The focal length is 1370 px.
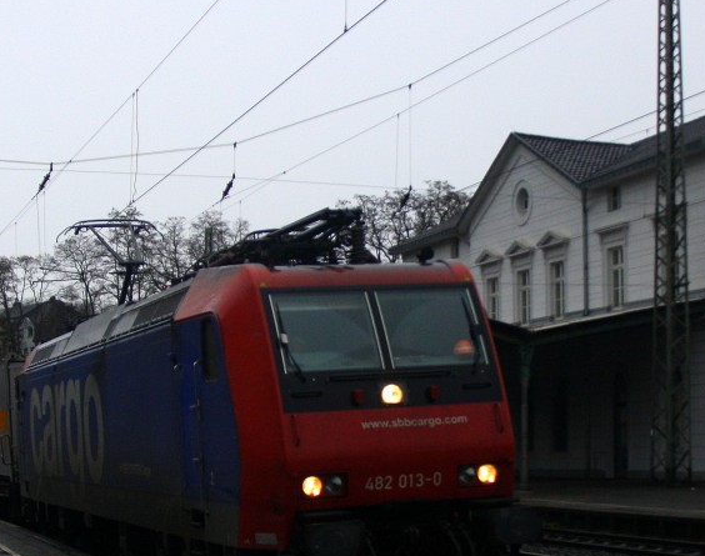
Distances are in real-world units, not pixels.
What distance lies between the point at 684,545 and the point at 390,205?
46942mm

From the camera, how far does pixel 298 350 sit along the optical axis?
10.4 metres

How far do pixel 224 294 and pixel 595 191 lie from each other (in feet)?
104

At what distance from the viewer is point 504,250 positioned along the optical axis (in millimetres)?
46331

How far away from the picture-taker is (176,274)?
1956 inches

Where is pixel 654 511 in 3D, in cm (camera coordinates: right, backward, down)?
(534, -2410, 413)

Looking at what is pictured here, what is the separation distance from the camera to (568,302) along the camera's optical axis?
42.8 meters

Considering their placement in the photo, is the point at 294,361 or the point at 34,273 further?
the point at 34,273

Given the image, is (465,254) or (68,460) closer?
(68,460)

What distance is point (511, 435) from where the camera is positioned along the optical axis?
10.9 m

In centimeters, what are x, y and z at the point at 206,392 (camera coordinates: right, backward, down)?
(-118, -1105, 93)

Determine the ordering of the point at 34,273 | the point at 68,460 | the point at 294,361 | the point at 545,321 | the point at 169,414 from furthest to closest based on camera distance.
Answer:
1. the point at 34,273
2. the point at 545,321
3. the point at 68,460
4. the point at 169,414
5. the point at 294,361

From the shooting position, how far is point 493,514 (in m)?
10.4

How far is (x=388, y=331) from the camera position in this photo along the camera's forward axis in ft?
35.4

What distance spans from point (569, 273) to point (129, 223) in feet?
69.6

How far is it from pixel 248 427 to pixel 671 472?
79.5 ft

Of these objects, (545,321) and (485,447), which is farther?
(545,321)

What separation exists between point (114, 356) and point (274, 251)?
312cm

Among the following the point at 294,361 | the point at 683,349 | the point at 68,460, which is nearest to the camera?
the point at 294,361

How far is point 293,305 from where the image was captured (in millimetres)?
10611

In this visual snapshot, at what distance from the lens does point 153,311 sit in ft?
43.5

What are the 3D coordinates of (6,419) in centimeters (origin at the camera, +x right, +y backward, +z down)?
(-611, -2410, 249)

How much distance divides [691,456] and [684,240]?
19.0 feet
